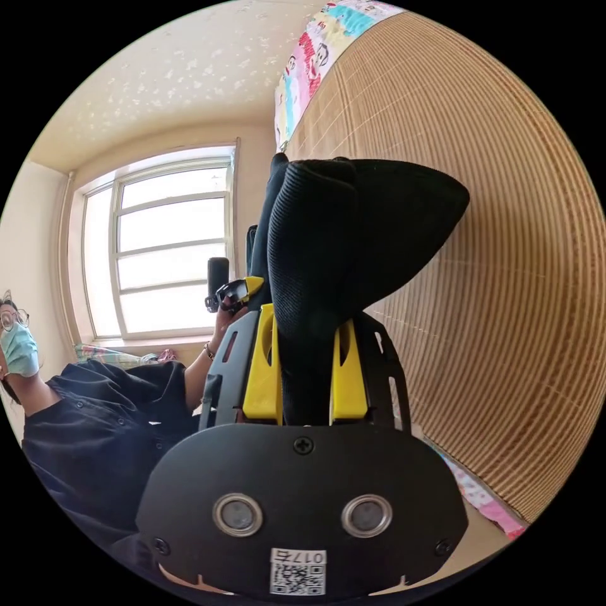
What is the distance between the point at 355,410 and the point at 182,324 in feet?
7.872

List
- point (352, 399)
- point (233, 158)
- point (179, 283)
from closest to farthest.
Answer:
point (352, 399) → point (233, 158) → point (179, 283)

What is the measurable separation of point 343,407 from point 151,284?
8.088 feet

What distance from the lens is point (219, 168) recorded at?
5.145 ft

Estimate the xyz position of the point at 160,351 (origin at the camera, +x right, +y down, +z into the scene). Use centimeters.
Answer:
(-168.7, 48.8, 163.5)

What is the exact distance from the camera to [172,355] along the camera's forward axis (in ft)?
5.414

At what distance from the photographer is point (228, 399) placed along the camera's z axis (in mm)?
63

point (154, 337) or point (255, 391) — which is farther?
point (154, 337)

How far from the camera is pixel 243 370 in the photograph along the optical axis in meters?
0.074

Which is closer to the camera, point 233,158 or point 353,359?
point 353,359

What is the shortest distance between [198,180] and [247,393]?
8.031ft

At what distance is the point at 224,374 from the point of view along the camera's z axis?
0.072 meters

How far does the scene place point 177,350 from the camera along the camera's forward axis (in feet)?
5.724

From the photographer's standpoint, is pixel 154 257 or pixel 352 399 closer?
pixel 352 399

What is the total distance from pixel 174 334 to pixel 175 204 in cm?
154.9

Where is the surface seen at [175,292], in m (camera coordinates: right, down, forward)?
(-1.543, -0.202, 1.786)

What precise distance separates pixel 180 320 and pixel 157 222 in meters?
1.226

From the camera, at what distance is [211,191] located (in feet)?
5.183

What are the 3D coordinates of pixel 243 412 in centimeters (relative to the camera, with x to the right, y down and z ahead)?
(-2.4, 4.0, 6.0)

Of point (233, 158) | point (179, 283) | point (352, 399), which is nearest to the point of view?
point (352, 399)

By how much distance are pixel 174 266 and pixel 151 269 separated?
31.7 cm

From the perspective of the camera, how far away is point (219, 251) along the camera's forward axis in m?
1.813

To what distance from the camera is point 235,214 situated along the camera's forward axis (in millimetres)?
1503
